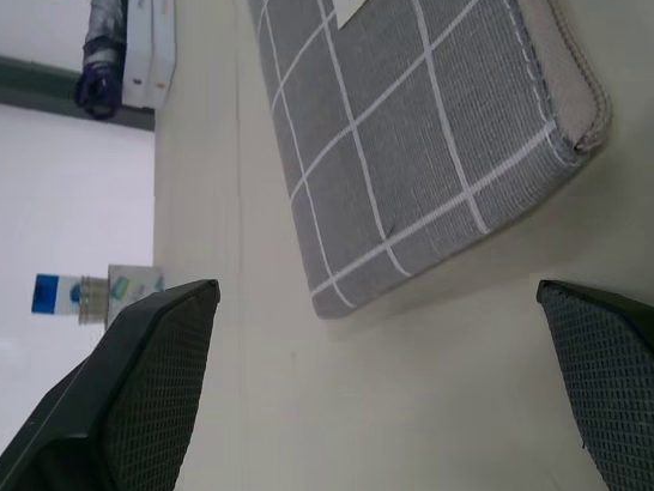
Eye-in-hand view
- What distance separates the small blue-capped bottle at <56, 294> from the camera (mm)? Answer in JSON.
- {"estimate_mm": 520}
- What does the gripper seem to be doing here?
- It seems to be approaching the grey checked fabric item, perhaps to pick it up or move it.
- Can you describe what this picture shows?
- Two dark textured gripper fingers are near a grey fabric item with a white grid pattern on a pale surface, with a blue-topped container and other objects off to the side.
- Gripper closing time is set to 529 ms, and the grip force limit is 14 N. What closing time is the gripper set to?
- 529 ms
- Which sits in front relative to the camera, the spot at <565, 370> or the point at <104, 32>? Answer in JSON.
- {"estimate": "spot at <565, 370>"}
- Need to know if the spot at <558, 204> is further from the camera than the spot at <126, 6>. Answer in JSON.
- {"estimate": false}
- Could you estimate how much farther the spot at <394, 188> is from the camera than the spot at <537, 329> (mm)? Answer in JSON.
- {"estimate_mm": 29}
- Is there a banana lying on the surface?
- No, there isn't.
